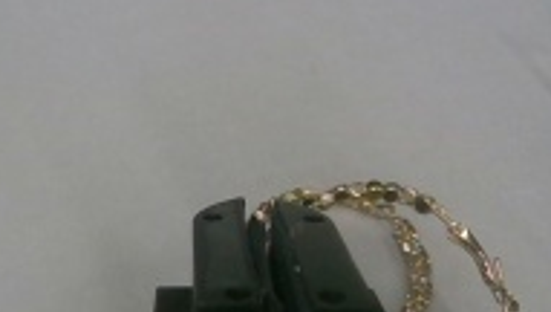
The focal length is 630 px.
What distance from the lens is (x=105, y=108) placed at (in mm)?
160

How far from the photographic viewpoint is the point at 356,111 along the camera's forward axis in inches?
6.83

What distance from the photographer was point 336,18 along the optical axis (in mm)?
194

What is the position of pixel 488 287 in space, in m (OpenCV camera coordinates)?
(0.048, 0.030, 0.147)

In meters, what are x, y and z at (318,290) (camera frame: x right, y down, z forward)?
(0.005, 0.017, 0.077)

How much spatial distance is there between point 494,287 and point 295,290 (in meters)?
0.083

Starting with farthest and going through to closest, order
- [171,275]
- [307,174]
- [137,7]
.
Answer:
[137,7] > [307,174] > [171,275]

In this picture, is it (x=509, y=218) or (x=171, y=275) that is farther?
(x=509, y=218)

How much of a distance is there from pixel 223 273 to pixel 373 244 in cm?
7.4

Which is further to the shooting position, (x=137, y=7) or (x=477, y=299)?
(x=137, y=7)

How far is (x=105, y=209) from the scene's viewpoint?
0.466 ft

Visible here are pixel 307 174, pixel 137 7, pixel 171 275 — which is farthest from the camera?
pixel 137 7

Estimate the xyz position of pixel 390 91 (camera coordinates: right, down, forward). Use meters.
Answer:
(0.031, -0.017, 0.180)

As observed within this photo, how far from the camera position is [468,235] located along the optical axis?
0.150 metres

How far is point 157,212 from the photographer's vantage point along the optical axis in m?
0.144

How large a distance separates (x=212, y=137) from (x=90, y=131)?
0.031m

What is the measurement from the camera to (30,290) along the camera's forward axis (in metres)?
0.127

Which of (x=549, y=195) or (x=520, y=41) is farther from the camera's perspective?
(x=520, y=41)

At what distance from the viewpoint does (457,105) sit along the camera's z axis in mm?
181

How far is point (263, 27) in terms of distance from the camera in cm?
18.7

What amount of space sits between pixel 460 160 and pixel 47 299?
0.355ft
